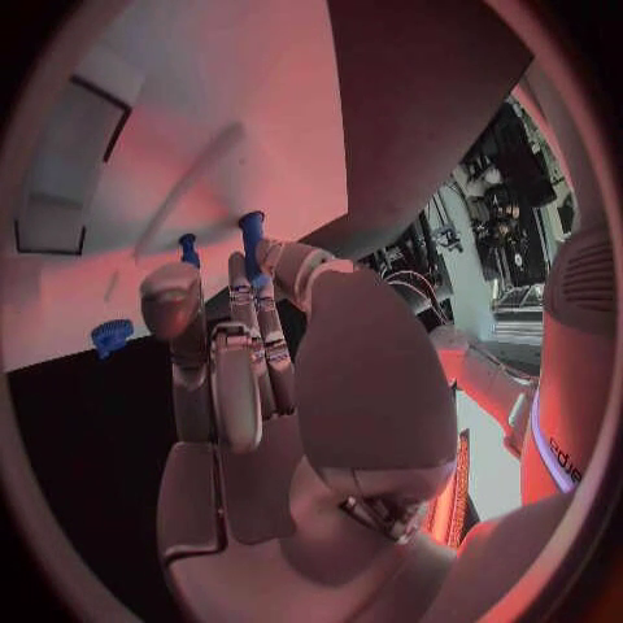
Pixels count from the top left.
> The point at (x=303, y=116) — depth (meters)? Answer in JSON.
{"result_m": 0.072}
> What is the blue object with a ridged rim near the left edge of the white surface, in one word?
Gear
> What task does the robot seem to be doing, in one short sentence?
The robot hand seems to be picking up or placing a small blue part on a white table.
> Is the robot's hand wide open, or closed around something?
Closed around a blue part
